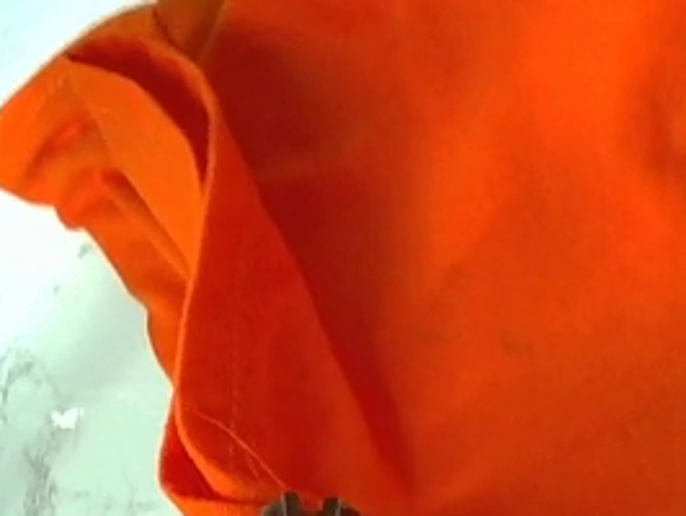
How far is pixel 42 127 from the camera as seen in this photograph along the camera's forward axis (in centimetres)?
27.1

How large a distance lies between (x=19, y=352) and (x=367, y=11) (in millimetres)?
193

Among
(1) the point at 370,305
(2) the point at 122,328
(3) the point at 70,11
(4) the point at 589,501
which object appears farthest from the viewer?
(3) the point at 70,11

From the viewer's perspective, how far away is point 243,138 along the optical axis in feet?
0.708

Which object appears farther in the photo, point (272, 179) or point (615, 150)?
point (272, 179)

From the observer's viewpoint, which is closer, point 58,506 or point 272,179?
point 272,179

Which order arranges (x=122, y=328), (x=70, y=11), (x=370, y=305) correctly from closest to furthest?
(x=370, y=305) → (x=122, y=328) → (x=70, y=11)

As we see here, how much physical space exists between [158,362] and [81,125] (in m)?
0.067

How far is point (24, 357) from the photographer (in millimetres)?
336

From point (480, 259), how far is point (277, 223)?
0.044 m

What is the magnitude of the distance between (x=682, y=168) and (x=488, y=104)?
1.59 inches

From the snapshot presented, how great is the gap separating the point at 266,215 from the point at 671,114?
7.3 cm

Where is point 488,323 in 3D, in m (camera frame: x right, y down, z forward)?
(0.027, 0.012, 0.189)

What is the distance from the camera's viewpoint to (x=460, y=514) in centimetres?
18.2

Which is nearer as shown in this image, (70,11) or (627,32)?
(627,32)

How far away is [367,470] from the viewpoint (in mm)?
187

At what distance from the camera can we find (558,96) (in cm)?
18.5

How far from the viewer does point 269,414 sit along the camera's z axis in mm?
178

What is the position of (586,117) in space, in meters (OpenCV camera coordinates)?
(0.043, -0.024, 0.181)

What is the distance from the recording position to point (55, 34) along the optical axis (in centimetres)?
34.8

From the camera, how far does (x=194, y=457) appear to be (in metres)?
0.169

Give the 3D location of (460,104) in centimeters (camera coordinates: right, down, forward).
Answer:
(2.2, -2.9, 19.8)
